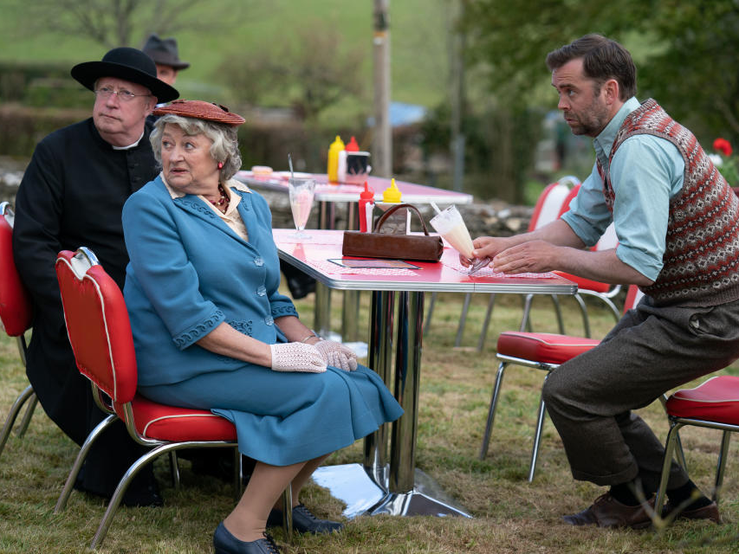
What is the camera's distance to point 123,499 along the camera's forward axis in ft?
9.66

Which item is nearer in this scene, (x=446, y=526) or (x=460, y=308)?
(x=446, y=526)

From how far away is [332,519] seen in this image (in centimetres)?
294

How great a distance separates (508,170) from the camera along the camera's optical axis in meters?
18.9

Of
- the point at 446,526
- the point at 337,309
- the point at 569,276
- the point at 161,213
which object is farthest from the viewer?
the point at 337,309

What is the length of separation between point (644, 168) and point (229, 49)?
25.0m

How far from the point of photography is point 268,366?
2.43 meters

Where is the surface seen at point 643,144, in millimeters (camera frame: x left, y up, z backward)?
(-772, 375, -2463)

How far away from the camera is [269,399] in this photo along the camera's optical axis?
2404 mm

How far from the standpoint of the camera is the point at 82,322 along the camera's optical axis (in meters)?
2.34

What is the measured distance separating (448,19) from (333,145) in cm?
1865

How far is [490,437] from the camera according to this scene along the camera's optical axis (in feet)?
12.9

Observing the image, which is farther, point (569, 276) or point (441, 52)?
point (441, 52)

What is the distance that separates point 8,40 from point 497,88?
17787mm

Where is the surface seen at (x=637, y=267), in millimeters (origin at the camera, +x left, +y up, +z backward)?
(-751, 26, -2449)

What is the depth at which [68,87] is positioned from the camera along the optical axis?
1986cm

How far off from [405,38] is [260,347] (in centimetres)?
2381

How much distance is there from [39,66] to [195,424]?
28.2 metres

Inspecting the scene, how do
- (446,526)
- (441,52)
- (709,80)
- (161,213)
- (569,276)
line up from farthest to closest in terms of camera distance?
(441,52), (709,80), (569,276), (446,526), (161,213)

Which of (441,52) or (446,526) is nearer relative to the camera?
(446,526)

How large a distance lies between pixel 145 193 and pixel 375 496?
1.38m

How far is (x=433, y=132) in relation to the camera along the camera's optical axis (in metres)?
20.4

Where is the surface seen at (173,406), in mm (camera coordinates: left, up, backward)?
(542, -359, -2418)
